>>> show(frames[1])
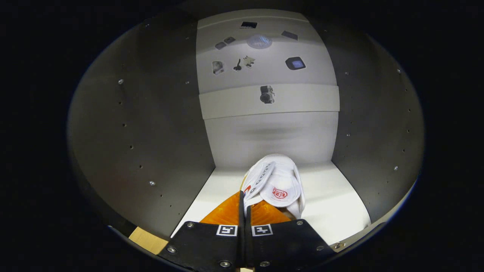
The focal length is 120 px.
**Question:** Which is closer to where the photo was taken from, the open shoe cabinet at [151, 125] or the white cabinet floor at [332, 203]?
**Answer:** the open shoe cabinet

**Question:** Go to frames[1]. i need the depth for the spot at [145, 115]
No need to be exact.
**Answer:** 127mm

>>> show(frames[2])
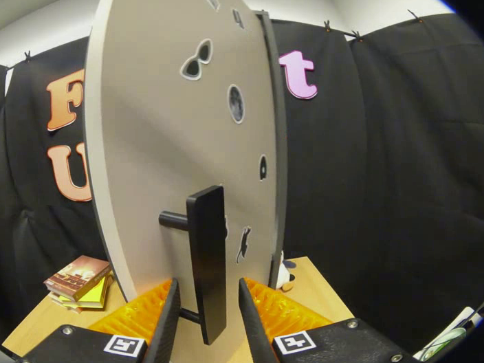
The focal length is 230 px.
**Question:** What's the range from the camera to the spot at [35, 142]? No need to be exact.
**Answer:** 705mm

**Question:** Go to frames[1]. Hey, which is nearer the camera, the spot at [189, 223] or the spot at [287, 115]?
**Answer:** the spot at [189, 223]

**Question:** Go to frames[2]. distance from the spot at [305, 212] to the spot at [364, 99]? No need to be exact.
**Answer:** 716mm

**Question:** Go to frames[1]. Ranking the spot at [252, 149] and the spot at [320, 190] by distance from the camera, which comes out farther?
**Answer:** the spot at [252, 149]

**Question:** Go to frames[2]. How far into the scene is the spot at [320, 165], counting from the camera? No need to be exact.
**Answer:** 967mm

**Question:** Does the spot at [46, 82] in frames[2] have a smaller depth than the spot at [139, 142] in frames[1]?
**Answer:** no

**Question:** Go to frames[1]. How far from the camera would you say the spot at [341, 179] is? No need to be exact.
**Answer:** 214mm

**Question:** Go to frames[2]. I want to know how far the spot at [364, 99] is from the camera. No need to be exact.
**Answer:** 943mm

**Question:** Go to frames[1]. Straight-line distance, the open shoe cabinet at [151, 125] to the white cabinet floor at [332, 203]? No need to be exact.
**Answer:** 349mm

